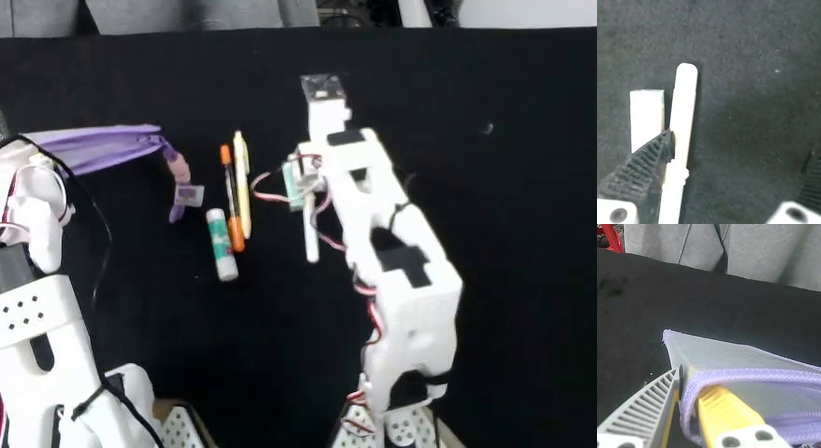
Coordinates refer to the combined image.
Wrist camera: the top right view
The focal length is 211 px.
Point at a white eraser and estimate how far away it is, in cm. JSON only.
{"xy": [647, 119], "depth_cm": 12.2}
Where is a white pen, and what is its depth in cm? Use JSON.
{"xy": [682, 121], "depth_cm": 12.6}
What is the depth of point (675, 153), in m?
0.131
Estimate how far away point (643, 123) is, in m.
0.123
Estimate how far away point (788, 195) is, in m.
0.132
